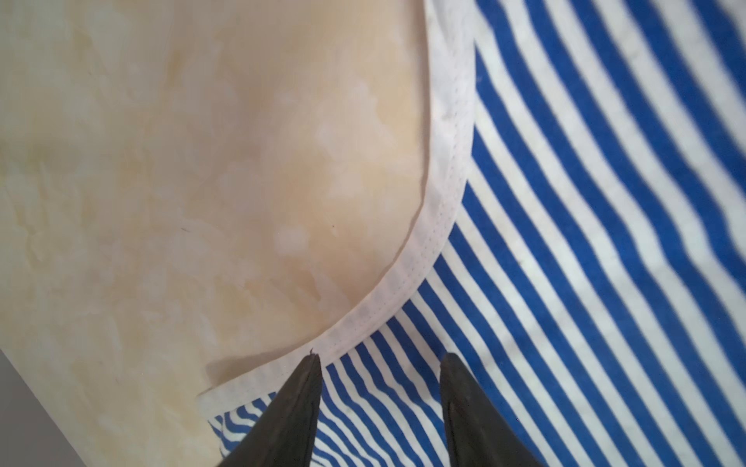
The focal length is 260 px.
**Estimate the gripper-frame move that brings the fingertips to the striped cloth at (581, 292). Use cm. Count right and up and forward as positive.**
(6.8, 3.2, 0.4)

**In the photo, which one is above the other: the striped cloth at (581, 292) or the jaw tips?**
the striped cloth at (581, 292)

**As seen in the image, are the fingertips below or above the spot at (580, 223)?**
below

